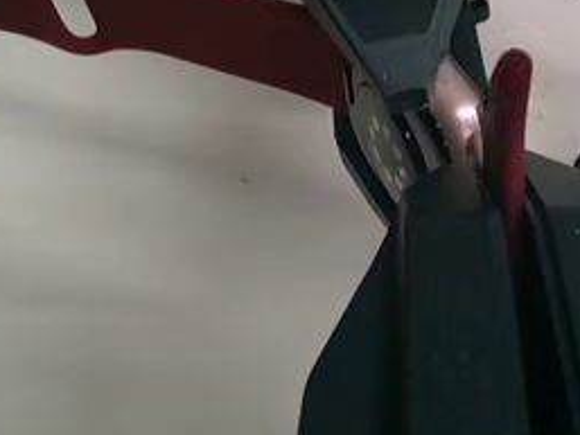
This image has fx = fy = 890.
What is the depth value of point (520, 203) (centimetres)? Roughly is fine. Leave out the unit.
8
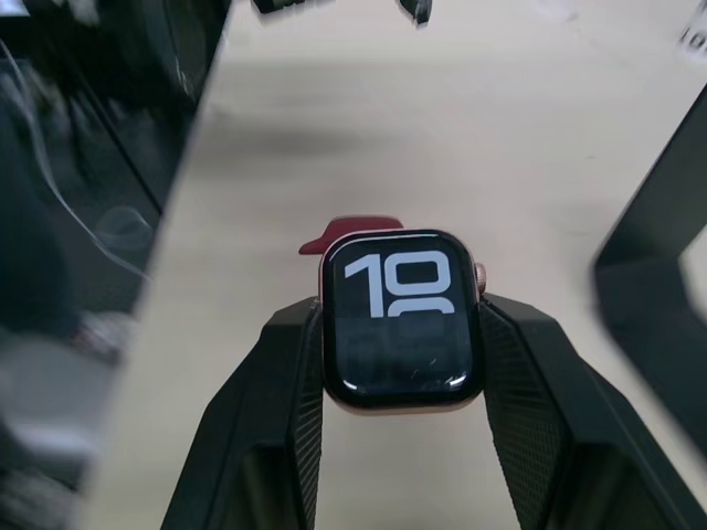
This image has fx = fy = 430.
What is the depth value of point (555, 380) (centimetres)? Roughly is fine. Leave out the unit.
6
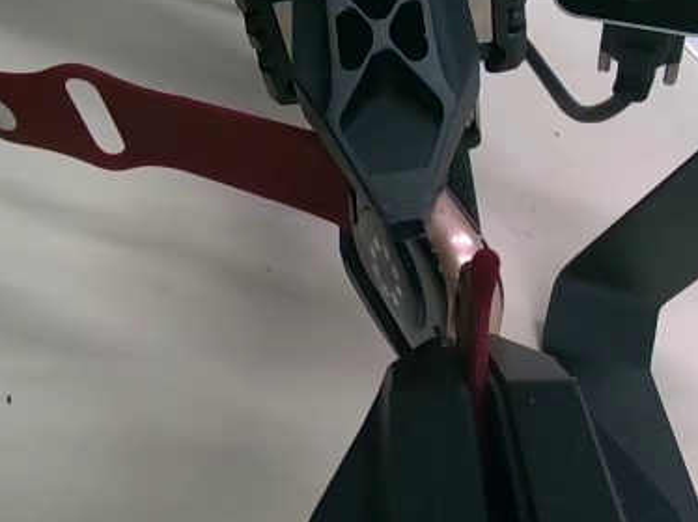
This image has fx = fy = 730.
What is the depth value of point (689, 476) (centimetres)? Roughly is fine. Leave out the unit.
26
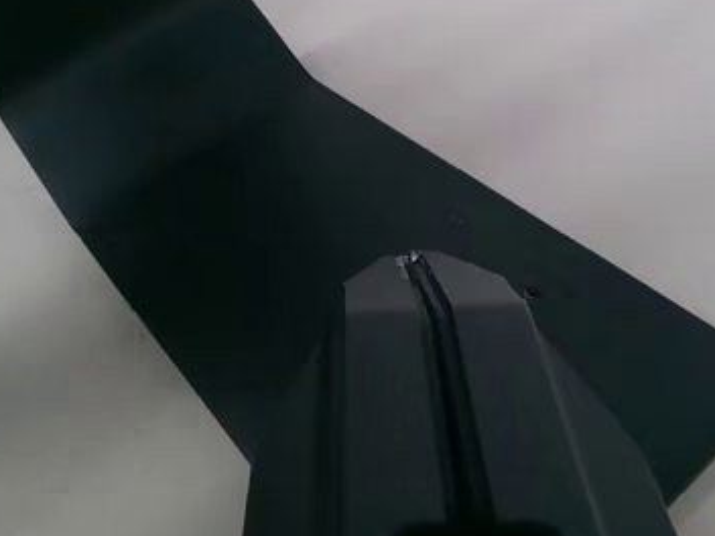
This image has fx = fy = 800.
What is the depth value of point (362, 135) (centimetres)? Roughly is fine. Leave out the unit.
14
